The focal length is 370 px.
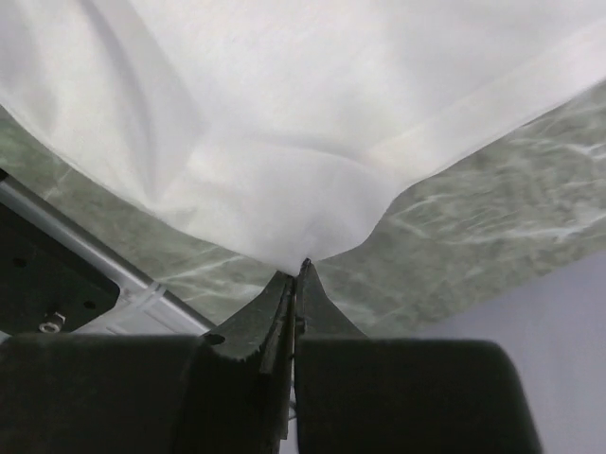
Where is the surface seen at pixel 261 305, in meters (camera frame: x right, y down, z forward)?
(-0.013, 0.021, 0.096)

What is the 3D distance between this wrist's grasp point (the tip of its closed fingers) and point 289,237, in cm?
4.3

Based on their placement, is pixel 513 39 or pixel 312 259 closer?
pixel 513 39

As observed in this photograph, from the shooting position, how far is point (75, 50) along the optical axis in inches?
5.30

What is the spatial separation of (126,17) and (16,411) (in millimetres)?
140

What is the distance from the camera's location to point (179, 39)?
0.445 feet

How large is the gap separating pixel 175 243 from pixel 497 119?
169 mm

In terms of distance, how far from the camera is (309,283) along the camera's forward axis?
0.382 feet

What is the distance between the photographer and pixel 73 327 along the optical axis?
0.214m

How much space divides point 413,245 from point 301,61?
0.121 metres

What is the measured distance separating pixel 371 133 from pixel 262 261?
3.50 inches

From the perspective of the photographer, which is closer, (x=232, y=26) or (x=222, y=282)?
(x=232, y=26)

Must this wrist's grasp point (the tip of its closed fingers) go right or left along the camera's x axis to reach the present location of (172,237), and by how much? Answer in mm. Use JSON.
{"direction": "left", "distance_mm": 66}

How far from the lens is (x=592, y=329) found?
0.234m

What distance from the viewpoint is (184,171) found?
0.167 metres

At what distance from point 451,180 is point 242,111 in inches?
4.27

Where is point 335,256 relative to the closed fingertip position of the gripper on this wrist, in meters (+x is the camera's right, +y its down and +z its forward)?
(0.020, 0.000, 0.064)

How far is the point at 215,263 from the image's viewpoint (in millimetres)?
207

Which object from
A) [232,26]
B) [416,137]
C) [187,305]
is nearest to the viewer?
[232,26]

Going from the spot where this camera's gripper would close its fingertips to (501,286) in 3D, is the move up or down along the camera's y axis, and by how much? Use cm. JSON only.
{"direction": "down", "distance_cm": 2.2}

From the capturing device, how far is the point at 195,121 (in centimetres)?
15.6

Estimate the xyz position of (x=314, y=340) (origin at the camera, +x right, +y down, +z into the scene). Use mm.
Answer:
(0, 11, 34)

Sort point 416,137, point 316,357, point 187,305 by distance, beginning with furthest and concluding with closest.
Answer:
point 187,305 > point 416,137 > point 316,357

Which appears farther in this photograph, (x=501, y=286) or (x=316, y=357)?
(x=501, y=286)

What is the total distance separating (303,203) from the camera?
182mm

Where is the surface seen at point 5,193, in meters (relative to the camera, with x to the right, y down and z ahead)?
(-0.138, -0.014, 0.166)
